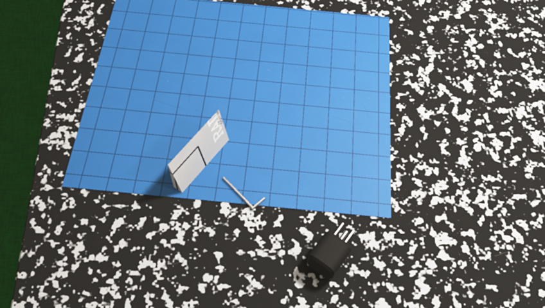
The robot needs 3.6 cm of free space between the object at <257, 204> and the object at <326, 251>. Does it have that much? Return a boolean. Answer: true
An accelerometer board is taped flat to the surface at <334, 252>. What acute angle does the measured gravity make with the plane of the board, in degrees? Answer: 89°
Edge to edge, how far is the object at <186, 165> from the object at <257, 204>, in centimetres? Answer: 2.4 cm
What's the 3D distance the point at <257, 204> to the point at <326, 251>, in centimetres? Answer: 9.4 cm
